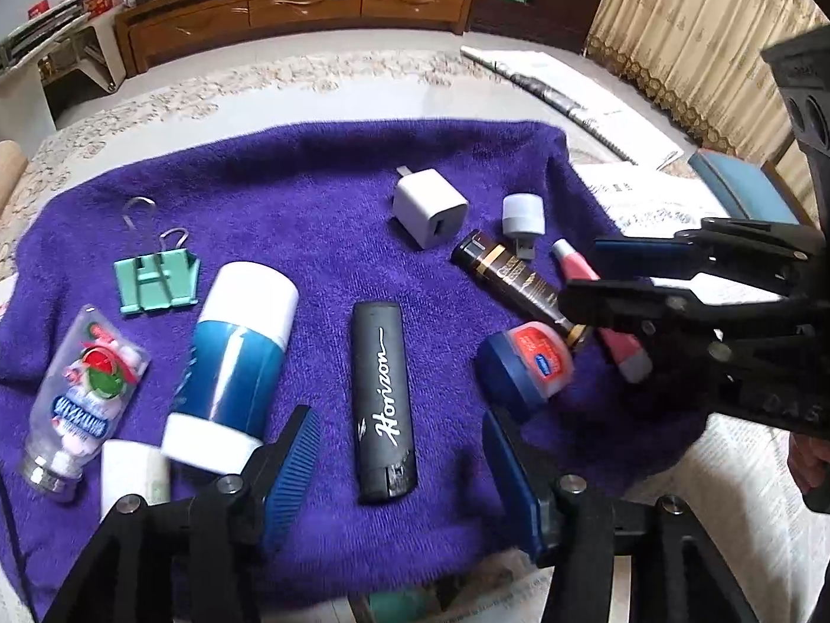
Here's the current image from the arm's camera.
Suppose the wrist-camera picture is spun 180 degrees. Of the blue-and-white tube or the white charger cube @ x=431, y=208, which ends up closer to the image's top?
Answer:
the blue-and-white tube
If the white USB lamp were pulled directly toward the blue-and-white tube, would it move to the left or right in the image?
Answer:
left
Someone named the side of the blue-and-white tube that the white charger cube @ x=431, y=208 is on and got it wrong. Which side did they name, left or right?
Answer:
left
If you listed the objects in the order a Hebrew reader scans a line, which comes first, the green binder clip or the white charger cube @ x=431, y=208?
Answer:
the white charger cube
